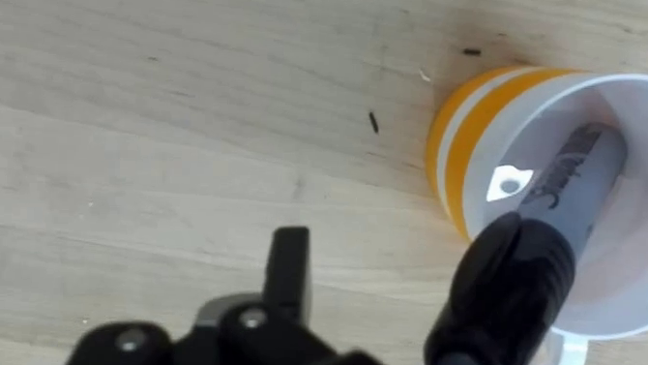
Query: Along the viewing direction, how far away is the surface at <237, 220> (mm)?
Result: 260 mm
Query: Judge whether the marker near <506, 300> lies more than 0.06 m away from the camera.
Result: yes
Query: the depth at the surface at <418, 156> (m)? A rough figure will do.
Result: 0.26 m
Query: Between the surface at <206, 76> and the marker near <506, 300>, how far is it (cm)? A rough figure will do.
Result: 14 cm
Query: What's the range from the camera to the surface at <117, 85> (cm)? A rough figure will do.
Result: 25 cm
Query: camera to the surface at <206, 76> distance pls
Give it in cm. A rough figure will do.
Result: 25 cm
